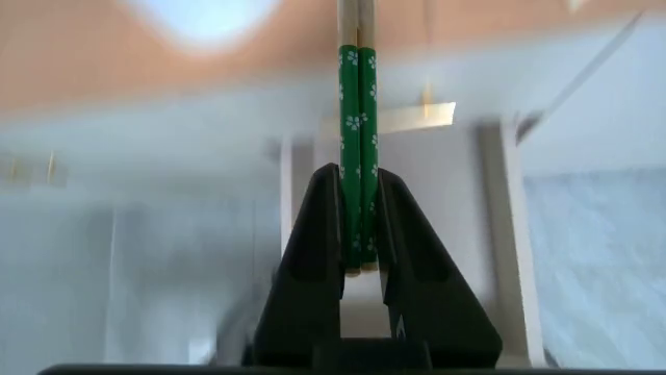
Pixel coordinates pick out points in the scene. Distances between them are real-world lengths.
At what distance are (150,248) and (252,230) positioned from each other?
38.8 cm

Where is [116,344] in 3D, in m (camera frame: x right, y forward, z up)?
(-0.755, 1.184, -0.553)

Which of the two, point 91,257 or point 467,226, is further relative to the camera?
point 91,257

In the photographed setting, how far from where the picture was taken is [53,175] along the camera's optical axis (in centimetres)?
58.7

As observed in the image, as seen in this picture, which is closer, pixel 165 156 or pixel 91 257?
pixel 165 156

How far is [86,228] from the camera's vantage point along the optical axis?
1.044 metres

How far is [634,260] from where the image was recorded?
79.2 cm

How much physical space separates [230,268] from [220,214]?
0.174 meters

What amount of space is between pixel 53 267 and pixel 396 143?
3.454 ft

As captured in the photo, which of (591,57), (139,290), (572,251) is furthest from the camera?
(139,290)

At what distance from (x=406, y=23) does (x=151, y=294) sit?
1.218 meters

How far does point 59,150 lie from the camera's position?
1.498 feet

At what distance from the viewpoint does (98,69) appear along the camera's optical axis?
31.8 cm

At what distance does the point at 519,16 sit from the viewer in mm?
233

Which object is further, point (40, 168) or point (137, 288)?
point (137, 288)

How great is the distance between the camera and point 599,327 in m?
0.797

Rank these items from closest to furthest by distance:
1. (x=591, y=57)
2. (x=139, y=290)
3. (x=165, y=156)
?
1. (x=591, y=57)
2. (x=165, y=156)
3. (x=139, y=290)

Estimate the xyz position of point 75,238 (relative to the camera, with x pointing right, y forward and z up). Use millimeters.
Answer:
(-774, 1021, -156)

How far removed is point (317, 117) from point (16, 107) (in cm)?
30.2

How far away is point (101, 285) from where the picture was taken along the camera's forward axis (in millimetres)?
1154

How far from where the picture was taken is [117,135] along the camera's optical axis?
0.416 m

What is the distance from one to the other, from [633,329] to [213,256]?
1120mm

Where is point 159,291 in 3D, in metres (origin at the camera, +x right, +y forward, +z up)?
(-0.577, 1.139, -0.352)
